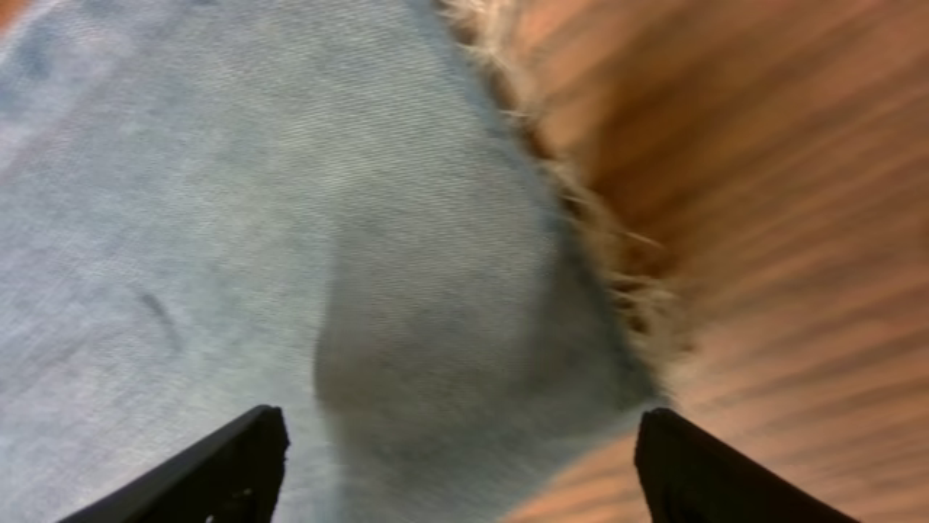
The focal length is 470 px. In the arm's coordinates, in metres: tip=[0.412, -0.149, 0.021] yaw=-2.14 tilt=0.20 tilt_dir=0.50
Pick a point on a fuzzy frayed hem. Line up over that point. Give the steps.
Fuzzy frayed hem: pixel (617, 284)
Spot straight below the gripper: (475, 373)
Offset right in the picture ≈ 0.032 m
Offset up in the picture ≈ 0.025 m
Picture right, in the arm's axes = (cos(yaw), sin(yaw)) = (cos(-2.14), sin(-2.14)) = (-0.539, -0.842)
Picture up, in the arm's axes = (-sin(yaw), cos(yaw)) = (0.842, -0.539)
Move = offset right × picture right + offset up × picture up = 0.032 × (-0.539, -0.842) + 0.025 × (0.842, -0.539) = (0.004, -0.040) m
New position = tip + move = (0.412, -0.149) + (0.004, -0.040) = (0.416, -0.189) m
Distance to move = √(0.004² + (-0.040)²) = 0.040 m
Lined up already (within 0.02 m)? 0.040 ≥ 0.02, so no
